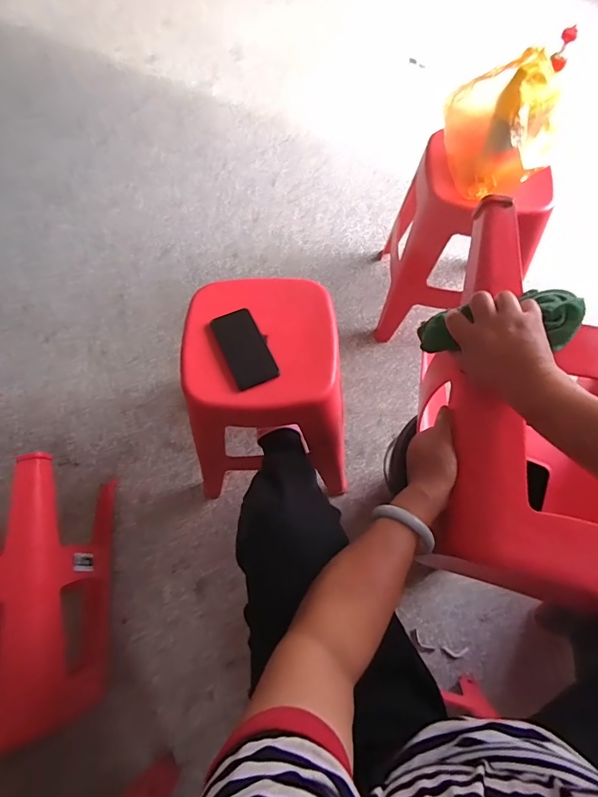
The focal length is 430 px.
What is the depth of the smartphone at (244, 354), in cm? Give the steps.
Edge pixels: (229, 313), (261, 384)
Real span across the view ≈ 14.5 cm
Apparent span = sqrt((261 - 229)^2 + (384 - 313)^2) = 78 px
Depth = focal length * real span / apparent span = 430 * 14.5 / 78 = 79.9 cm
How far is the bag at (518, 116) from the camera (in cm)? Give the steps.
Edge pixels: (575, 26), (468, 204)
Real span across the view ≈ 41.7 cm
Apparent span = sqrt((575 - 468)^2 + (204 - 26)^2) = 208 px
Depth = focal length * real span / apparent span = 430 * 41.7 / 208 = 86.2 cm
